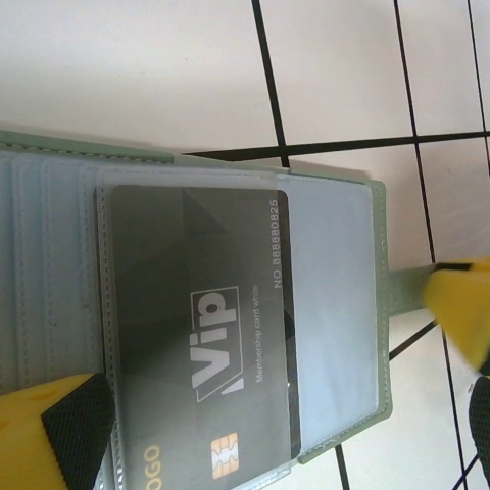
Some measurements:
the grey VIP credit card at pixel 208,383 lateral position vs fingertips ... Left: 2.3 centimeters
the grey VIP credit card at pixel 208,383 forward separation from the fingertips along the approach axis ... 1.6 centimeters
